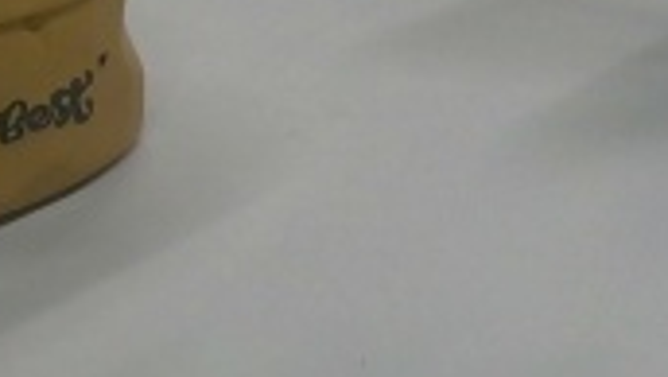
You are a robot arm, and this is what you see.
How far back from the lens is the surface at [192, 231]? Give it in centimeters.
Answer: 22 centimeters, roughly.
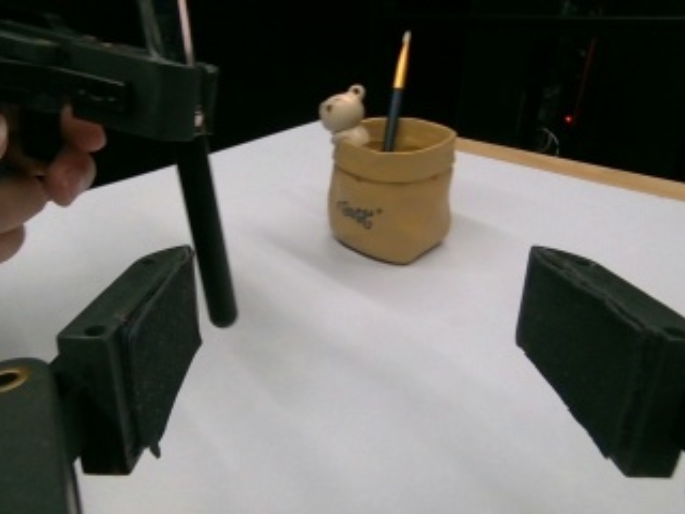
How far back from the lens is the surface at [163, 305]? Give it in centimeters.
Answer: 8 centimeters, roughly.
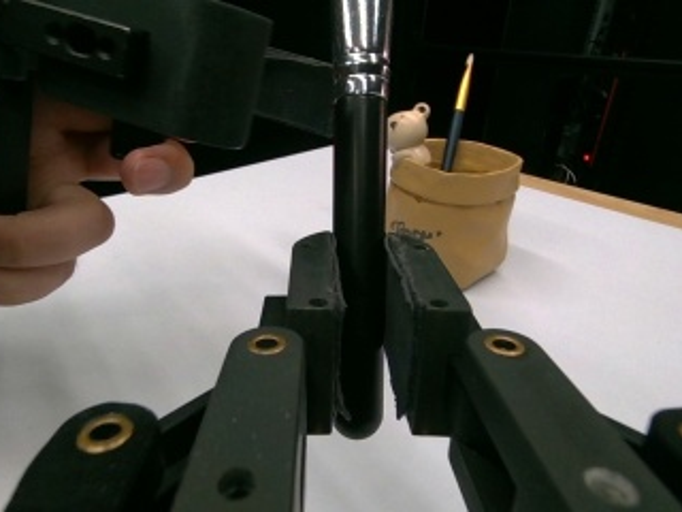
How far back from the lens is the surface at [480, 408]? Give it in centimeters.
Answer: 6 centimeters, roughly.
